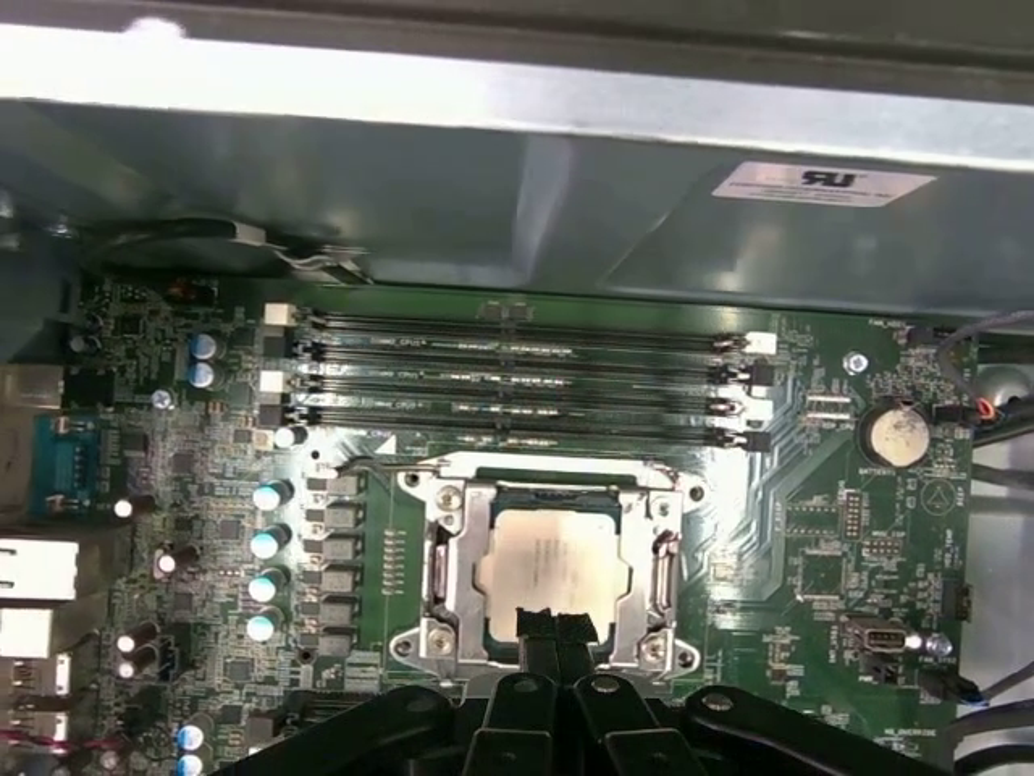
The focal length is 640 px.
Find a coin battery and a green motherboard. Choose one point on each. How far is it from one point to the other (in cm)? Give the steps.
Coin battery: at (891, 432), depth ≈ 21.4 cm
Green motherboard: at (209, 535), depth ≈ 21.2 cm
Difference in the image plane ≈ 23.1 cm
Depth difference = 21.4 − 21.2 = 0.2 cm
Straight-line distance = √(difference in the image plane² + depth difference²) = √(23.1² + 0.2²) = 23.1 cm
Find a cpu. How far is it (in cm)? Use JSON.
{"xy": [542, 558], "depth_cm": 20.7}
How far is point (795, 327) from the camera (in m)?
0.219
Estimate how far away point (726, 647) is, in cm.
21.8
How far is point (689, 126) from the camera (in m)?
0.064
